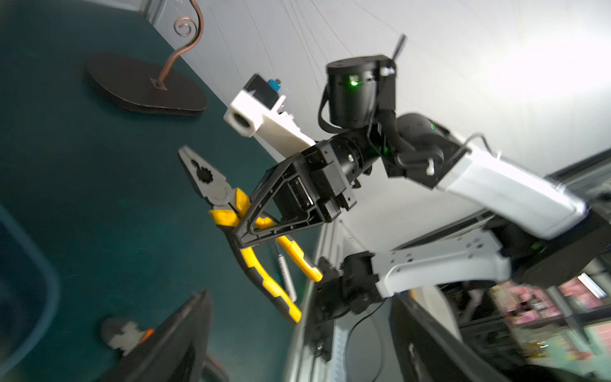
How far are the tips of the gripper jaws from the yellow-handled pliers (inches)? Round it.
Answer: 5 inches
